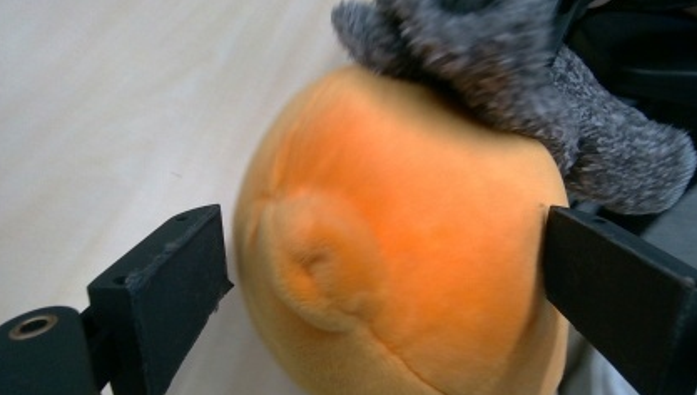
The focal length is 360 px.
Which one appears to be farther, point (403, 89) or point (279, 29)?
point (279, 29)

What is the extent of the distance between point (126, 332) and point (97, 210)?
149mm

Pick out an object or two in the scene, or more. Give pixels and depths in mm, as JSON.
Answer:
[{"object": "ball", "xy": [396, 255], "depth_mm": 83}]

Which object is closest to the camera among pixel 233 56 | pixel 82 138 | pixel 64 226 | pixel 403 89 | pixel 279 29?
pixel 403 89

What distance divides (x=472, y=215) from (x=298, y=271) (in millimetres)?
43

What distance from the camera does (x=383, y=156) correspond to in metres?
0.090

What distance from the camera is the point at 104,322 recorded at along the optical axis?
0.061 metres

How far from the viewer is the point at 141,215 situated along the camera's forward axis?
182mm

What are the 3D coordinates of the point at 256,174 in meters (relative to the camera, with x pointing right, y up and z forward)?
(-0.025, 0.006, 0.101)

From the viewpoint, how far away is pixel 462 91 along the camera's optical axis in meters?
0.113

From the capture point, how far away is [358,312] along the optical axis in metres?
0.082

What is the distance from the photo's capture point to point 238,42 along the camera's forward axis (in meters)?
0.279

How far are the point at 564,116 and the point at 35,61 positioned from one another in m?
0.306

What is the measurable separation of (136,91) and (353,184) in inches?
8.33

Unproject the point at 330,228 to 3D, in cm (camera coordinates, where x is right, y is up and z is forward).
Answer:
(-0.4, -0.7, 8.2)

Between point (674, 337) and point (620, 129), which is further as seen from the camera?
point (620, 129)

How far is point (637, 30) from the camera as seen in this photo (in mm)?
289

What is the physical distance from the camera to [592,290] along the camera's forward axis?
7.7cm
